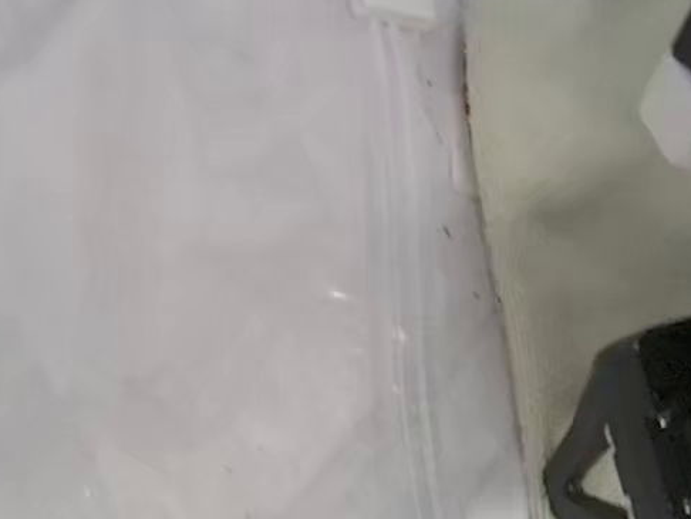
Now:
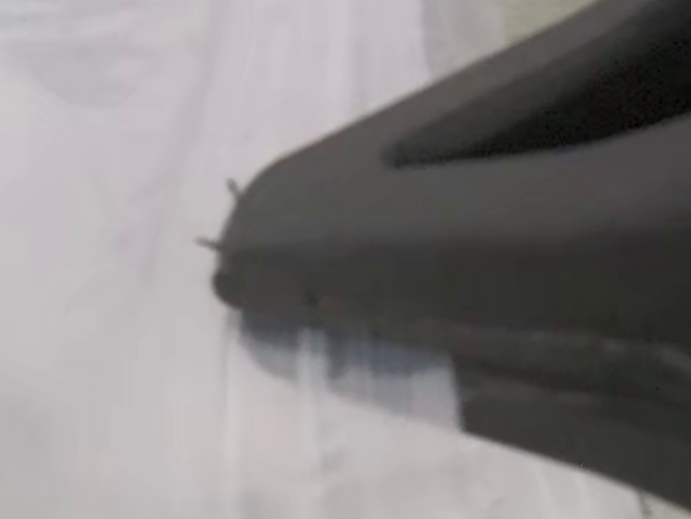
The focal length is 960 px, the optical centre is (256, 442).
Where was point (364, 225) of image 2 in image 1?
moved
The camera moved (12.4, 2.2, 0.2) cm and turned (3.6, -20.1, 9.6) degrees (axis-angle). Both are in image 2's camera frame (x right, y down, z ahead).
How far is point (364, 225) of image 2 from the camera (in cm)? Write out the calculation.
In image 1: it moved, so can't triangulate
Depth by eye ≈ 7.0 cm
